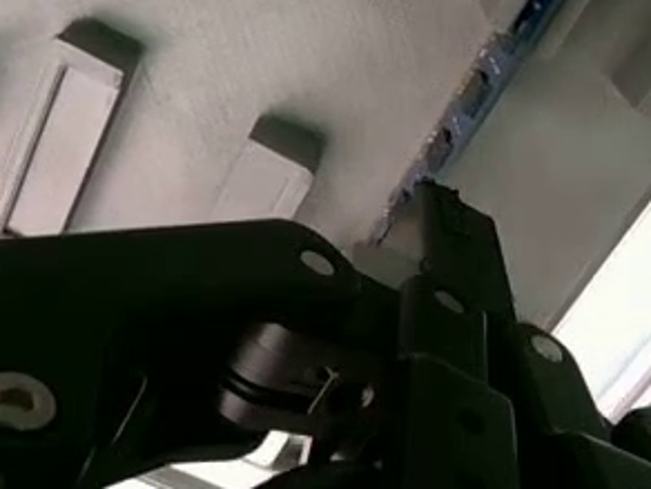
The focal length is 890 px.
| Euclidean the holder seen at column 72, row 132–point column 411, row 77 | 7.9 cm |
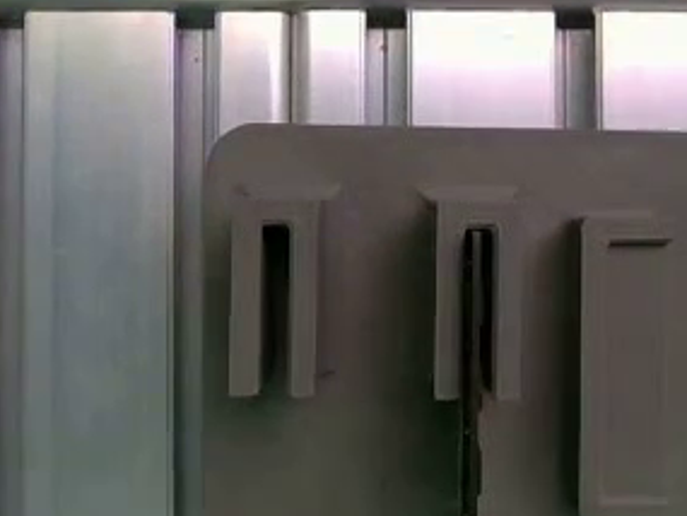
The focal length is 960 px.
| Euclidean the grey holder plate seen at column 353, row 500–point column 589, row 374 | 5.4 cm |
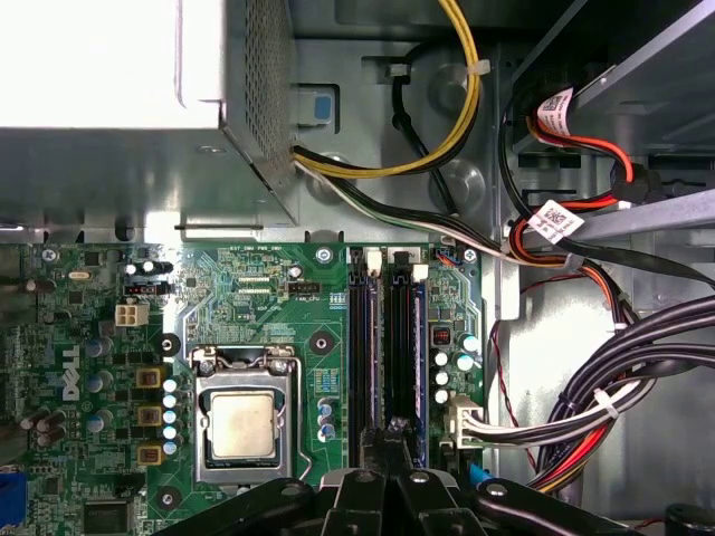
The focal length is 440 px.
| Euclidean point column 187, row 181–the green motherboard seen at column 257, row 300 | 10.5 cm |
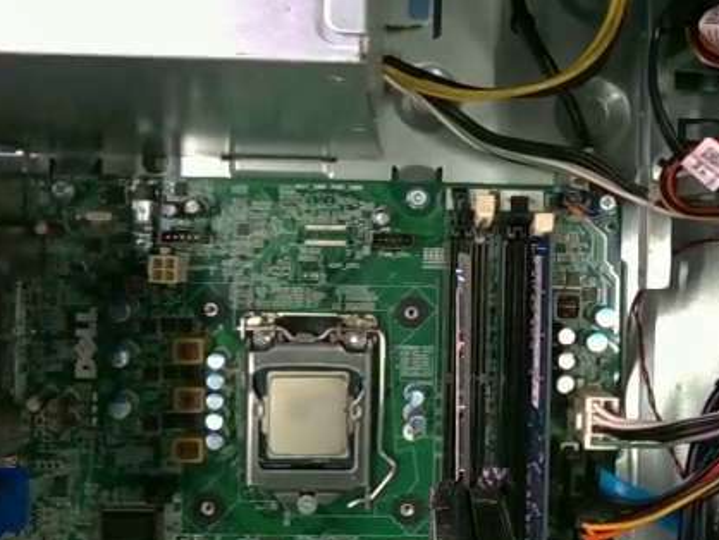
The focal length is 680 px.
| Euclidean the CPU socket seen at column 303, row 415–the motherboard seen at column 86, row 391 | 8.3 cm |
